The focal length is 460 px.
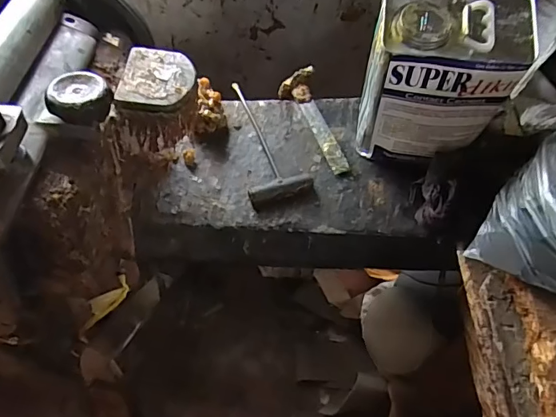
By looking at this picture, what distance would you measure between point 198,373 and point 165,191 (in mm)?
796

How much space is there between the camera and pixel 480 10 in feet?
1.622

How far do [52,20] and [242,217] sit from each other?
0.323 meters

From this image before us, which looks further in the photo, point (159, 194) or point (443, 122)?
point (159, 194)

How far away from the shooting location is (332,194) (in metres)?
0.654

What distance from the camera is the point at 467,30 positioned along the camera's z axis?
1.597 ft

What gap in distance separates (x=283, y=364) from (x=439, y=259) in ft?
2.614

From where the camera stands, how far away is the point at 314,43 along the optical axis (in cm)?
101.9

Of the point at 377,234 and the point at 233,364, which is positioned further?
the point at 233,364

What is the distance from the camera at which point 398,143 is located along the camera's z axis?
24.17 inches

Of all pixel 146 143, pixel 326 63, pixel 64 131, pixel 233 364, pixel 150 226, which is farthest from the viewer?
pixel 233 364

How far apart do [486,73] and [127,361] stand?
764 millimetres

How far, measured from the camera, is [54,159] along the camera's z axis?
42.9cm

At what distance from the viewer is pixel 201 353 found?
51.48 inches

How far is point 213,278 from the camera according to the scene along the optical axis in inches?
54.56

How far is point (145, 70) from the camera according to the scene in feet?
1.752

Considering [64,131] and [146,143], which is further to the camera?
[146,143]

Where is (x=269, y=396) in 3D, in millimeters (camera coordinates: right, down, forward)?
(-24, 517, 1255)

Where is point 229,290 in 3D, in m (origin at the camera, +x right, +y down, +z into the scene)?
(-0.148, 0.249, 1.380)

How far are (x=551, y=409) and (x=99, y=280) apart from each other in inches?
19.22

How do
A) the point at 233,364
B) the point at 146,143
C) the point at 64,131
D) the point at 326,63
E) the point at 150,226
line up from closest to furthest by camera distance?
the point at 64,131 < the point at 146,143 < the point at 150,226 < the point at 326,63 < the point at 233,364

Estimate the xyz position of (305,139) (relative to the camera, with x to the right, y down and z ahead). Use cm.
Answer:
(4.2, -10.5, 69.8)

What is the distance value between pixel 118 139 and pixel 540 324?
1.644 feet
